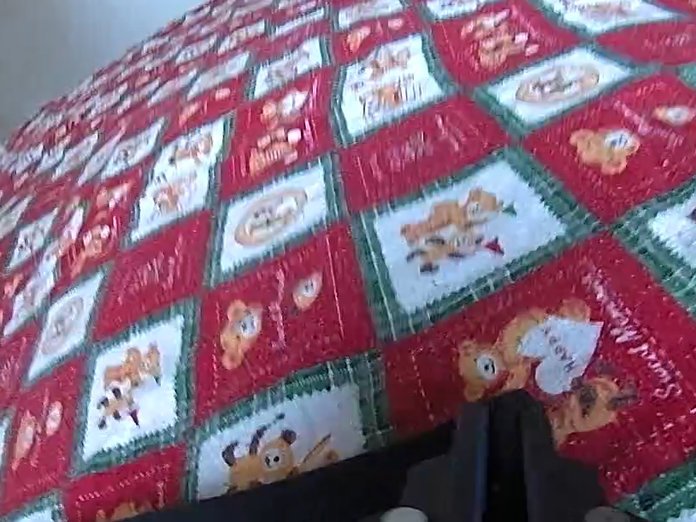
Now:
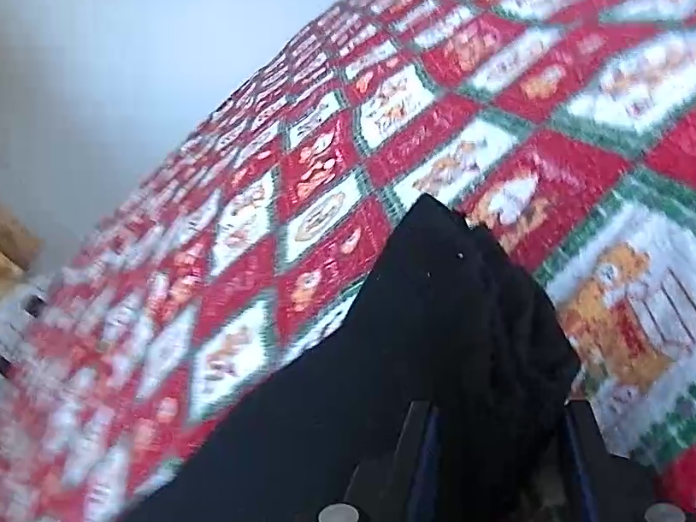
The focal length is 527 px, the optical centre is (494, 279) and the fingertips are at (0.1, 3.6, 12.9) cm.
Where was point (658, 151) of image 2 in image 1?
out of view
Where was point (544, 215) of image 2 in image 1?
[610, 412]
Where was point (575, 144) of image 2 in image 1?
[665, 298]
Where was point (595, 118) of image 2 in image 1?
out of view
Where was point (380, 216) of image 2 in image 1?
[352, 266]
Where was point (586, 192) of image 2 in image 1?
[681, 407]
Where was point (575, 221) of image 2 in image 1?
[665, 462]
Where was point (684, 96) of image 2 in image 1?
out of view
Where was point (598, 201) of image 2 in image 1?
out of view
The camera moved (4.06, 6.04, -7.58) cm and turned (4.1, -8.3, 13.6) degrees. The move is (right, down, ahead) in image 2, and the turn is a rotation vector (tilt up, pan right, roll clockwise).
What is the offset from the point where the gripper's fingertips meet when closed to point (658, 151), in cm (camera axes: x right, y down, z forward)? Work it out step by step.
Same point in image 1: out of view, so can't triangulate
Depth by eye ≈ 17.3 cm
Right of the camera ≈ 5.7 cm
Down from the camera ≈ -4.5 cm
From the fingertips = (right, down, depth) - fingertips = (5.7, -4.5, 17.3) - (0.1, 3.6, 12.9) = (5.6, -8.1, 4.4) cm
Is that point where the fingertips would close? no
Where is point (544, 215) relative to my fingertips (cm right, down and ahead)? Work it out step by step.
Same point in image 1: (610, 412)
Lens distortion: small
Corrected for the turn = (610, 412) rotated by (-4.1, 8.3, -13.6) degrees = (731, 417)
Parallax in y = 417 - 215 = 202 px
Pixels from centre = 417 - 279 = 138 px
Depth = (focal length × move down - pixels from centre × move ahead) / parallax = (527 × 6.04 - 138 × (-7.58)) / 202 = (3183.08 - (-1046.04)) / 202 = 4229.12 / 202 = 20.9 cm
Right of the camera = (x - centre x) × depth / focal length = (544 - 494) × 20.9 / 527 = 2.0 cm
Down from the camera = (y - centre y) × depth / focal length = (215 - 279) × 20.9 / 527 = -2.5 cm
From the fingertips = (right, down, depth) - fingertips = (2.0, -2.5, 20.9) - (0.1, 3.6, 12.9) = (1.9, -6.1, 8.0) cm
Is that point where the fingertips would close? no
